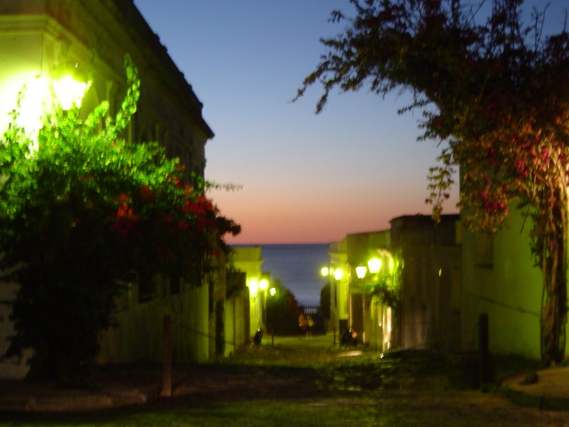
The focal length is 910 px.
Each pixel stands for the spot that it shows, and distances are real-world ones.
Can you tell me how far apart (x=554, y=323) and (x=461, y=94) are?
147 inches

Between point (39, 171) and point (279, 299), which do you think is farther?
point (279, 299)

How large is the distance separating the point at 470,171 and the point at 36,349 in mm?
6699

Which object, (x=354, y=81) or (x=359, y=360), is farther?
(x=359, y=360)

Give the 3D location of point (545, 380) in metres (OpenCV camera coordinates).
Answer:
(3.46, 2.21, 11.98)

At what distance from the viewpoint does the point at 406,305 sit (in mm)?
26126

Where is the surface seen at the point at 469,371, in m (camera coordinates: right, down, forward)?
(2.58, 2.20, 12.61)

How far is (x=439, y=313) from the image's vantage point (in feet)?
75.3

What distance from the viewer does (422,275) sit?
82.0 feet

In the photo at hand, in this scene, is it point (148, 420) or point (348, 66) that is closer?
point (148, 420)

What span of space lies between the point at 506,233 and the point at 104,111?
810cm

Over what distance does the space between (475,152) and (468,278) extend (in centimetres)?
700

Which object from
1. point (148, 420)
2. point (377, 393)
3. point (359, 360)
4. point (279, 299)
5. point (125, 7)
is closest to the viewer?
point (148, 420)

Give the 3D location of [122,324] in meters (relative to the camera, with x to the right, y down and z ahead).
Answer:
(-2.98, 2.05, 16.65)

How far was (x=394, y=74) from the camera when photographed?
13.1 metres

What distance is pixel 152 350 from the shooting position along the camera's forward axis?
19449 mm

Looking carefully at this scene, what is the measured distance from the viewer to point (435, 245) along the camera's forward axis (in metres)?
23.7

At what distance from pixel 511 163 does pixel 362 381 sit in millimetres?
4348

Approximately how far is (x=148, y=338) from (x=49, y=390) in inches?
298

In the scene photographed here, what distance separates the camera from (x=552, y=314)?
13.6 metres

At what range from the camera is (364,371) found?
16.7 metres

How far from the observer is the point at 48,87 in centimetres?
1268

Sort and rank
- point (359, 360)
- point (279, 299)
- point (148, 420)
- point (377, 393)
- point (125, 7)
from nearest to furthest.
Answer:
1. point (148, 420)
2. point (377, 393)
3. point (125, 7)
4. point (359, 360)
5. point (279, 299)
